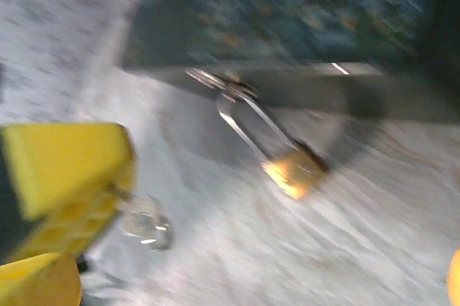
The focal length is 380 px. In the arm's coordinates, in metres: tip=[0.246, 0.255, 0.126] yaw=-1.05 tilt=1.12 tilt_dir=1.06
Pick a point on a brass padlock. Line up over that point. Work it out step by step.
Brass padlock: pixel (296, 169)
Where the gripper would land: (450, 280)
Error right in the picture ≈ -0.065 m
Error up in the picture ≈ 0.062 m
Picture right, in the arm's axes = (cos(yaw), sin(yaw)) = (cos(-1.05), sin(-1.05)) = (0.498, -0.867)
Picture up, in the arm's axes = (-sin(yaw), cos(yaw)) = (0.867, 0.498)
Move = error right × picture right + error up × picture up = -0.065 × (0.498, -0.867) + 0.062 × (0.867, 0.498) = (0.021, 0.087) m
Goal = tip + move = (0.246, 0.255) + (0.021, 0.087) = (0.267, 0.342) m
Length of the move = √(0.021² + 0.087²) = 0.089 m
Lined up to begin with (within 0.02 m)? 0.089 ≥ 0.02, so no
